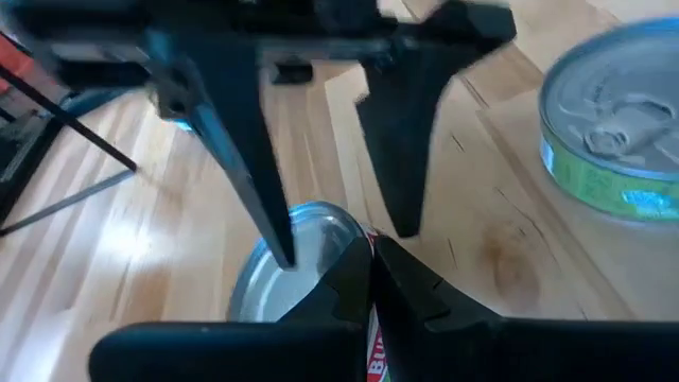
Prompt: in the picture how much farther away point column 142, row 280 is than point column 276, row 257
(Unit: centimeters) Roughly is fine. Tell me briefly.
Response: About 12 cm.

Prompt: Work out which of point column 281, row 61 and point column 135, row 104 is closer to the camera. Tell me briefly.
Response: Point column 281, row 61 is nearer.

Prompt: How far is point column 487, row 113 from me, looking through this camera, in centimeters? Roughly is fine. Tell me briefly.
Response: I'd estimate 20 cm.

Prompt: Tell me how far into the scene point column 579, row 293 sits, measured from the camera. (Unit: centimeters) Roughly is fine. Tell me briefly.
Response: 13 cm or so.

